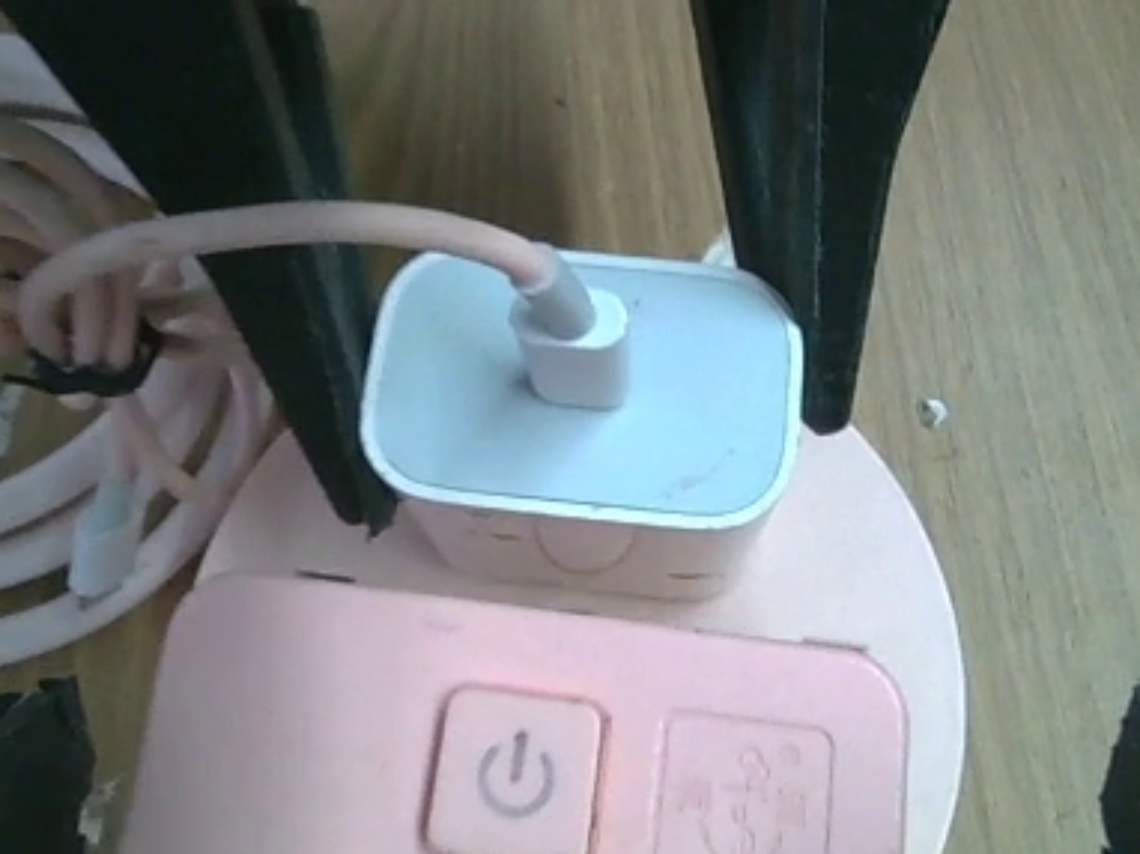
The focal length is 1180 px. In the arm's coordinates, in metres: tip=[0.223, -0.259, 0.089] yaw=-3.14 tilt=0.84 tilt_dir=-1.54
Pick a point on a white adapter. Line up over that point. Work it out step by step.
White adapter: at (643, 494)
Spot straight below the gripper: (592, 760)
Gap right in the image ≈ 0.005 m
Gap up in the image ≈ 0.024 m
Image right, in the arm's axes = (cos(yaw), sin(yaw)) = (cos(-3.14), sin(-3.14)) = (-1.000, -0.002)
Image up, in the arm's axes = (-sin(yaw), cos(yaw)) = (0.002, -1.000)
Move = gap right × image right + gap up × image up = 0.005 × (-1.000, -0.002) + 0.024 × (0.002, -1.000) = (-0.005, -0.024) m
Target = tip + move = (0.223, -0.259) + (-0.005, -0.024) = (0.218, -0.283) m
Distance to move = √((-0.005)² + (-0.024)²) = 0.025 m
Lined up to begin with (within 0.02 m)? 0.025 ≥ 0.02, so no
